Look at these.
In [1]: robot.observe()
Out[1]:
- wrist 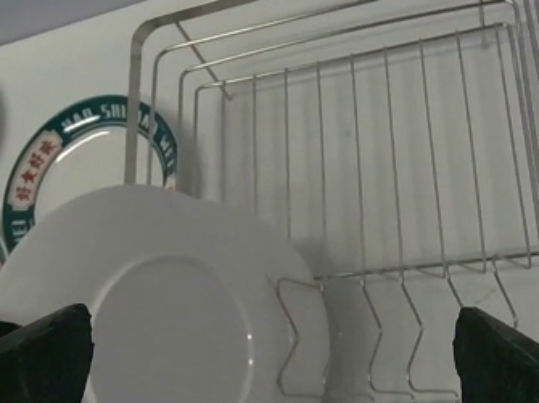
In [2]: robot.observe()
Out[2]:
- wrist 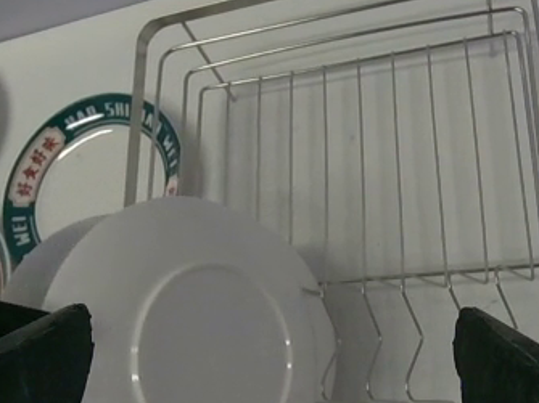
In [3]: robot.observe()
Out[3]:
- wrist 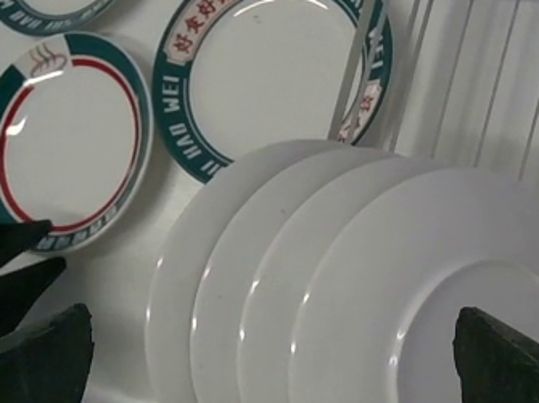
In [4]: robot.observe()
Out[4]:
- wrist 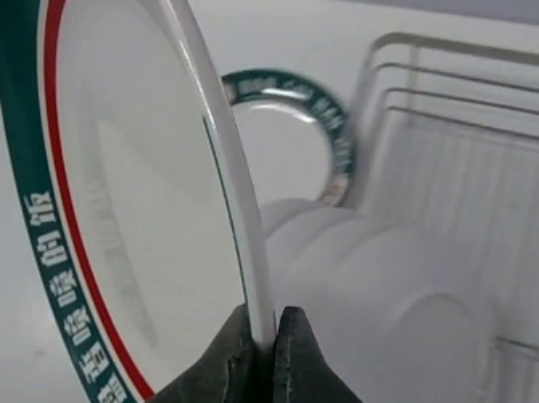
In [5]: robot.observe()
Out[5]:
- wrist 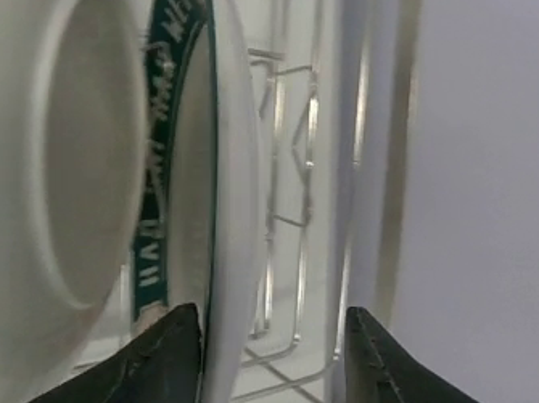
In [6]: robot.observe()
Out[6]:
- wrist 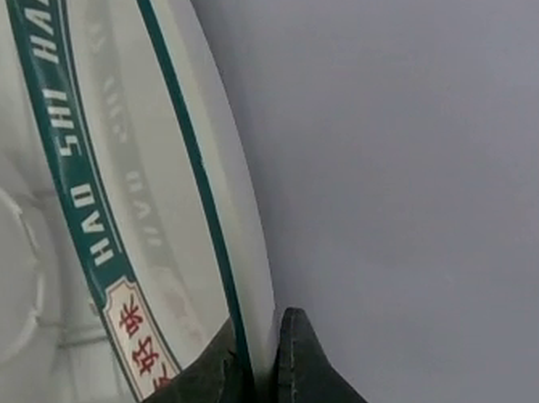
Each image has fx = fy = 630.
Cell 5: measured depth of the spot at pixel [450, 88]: 16.9 in
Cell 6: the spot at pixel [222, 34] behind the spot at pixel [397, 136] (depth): 7.4 in
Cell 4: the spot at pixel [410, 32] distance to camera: 25.8 in
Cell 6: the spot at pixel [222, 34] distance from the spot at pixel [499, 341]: 14.6 in
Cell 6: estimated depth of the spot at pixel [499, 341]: 13.6 in
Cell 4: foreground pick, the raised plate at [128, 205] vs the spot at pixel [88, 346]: The raised plate at [128, 205]
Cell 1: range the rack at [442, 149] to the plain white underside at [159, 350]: 11.2 in
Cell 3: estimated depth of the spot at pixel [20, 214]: 23.0 in
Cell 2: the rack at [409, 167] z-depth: 20.1 in
